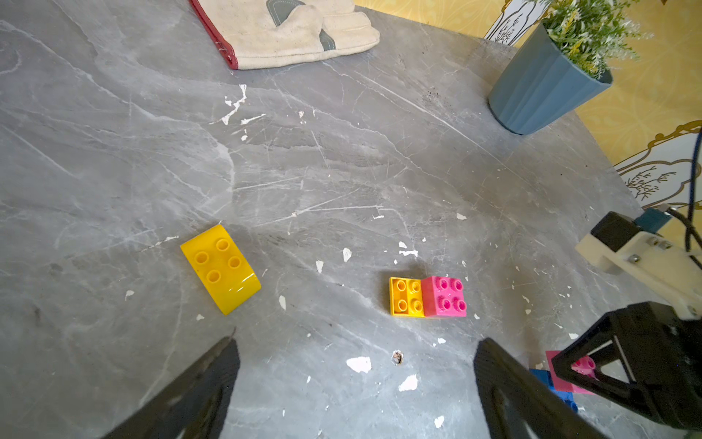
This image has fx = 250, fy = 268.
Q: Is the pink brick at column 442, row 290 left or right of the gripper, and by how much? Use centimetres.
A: right: 7.9 cm
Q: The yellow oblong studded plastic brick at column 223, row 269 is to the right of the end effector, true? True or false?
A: false
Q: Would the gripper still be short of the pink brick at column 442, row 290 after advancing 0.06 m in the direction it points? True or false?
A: true
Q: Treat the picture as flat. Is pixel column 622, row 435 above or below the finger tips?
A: below
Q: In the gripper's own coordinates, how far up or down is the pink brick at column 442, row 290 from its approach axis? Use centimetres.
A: down: 6.7 cm
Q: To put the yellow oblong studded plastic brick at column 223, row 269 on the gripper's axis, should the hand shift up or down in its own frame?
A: down
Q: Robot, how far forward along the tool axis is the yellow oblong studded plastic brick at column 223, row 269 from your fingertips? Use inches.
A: about 3.4 in
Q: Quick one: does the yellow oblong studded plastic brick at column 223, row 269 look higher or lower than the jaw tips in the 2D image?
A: higher
